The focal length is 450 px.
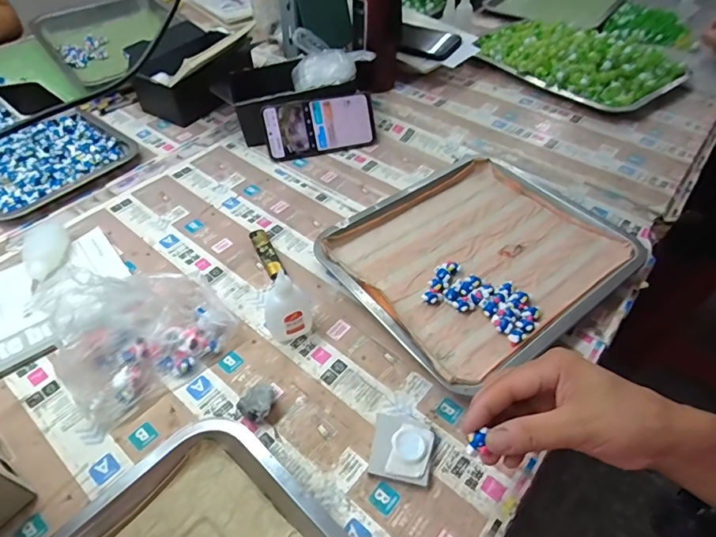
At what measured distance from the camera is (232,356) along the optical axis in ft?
1.45

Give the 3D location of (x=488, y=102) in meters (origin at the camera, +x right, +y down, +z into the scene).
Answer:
(0.204, -0.261, 0.701)

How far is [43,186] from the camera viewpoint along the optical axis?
1.905 feet

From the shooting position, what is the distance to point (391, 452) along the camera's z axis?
36.3 cm

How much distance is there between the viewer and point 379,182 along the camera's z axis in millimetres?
614

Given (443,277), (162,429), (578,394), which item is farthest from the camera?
(443,277)

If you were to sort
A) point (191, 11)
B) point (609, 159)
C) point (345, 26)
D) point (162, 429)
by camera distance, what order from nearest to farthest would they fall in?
point (162, 429) < point (609, 159) < point (345, 26) < point (191, 11)

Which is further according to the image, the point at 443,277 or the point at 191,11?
the point at 191,11

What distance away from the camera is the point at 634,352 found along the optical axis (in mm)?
1164

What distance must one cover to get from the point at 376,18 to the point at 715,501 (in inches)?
25.93

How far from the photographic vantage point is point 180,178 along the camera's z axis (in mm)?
626

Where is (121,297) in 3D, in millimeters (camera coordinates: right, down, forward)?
(-213, 26, 402)

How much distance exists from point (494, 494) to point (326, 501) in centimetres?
13.3

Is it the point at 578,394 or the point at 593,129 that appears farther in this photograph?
the point at 593,129

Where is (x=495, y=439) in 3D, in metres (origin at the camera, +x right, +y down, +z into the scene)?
(0.092, 0.114, 0.297)

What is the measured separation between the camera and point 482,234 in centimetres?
54.4

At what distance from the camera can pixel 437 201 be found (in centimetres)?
57.7

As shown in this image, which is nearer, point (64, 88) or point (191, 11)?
point (64, 88)

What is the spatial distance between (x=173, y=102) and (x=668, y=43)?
786 millimetres

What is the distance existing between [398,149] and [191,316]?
38.9 cm

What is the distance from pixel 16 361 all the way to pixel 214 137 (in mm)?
406

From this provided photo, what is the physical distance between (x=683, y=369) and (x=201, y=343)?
120.2cm

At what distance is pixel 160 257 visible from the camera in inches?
20.65
